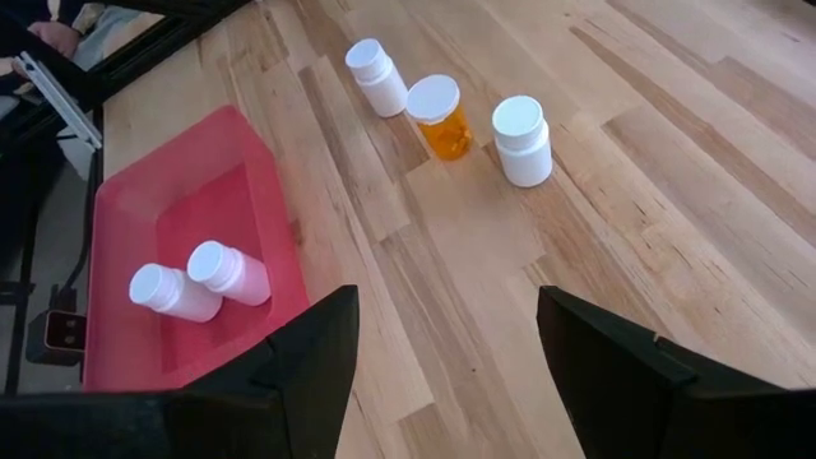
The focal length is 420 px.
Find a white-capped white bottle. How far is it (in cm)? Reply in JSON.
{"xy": [166, 291], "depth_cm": 35.1}
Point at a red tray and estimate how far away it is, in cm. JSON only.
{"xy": [196, 195], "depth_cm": 48.7}
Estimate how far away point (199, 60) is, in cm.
61.5
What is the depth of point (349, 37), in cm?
51.1
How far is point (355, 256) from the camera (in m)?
0.377
